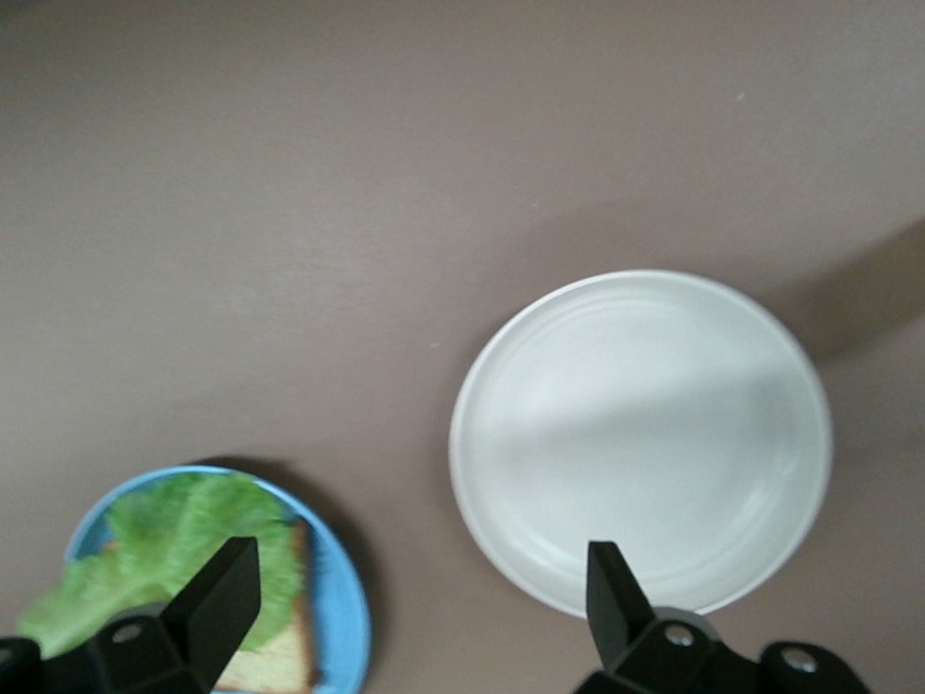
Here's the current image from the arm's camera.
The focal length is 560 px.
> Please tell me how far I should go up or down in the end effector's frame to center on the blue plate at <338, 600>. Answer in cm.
Down by 12.0 centimeters.
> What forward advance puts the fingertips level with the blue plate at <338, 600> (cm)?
17.5 centimeters.
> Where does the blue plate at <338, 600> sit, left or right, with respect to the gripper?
Left.
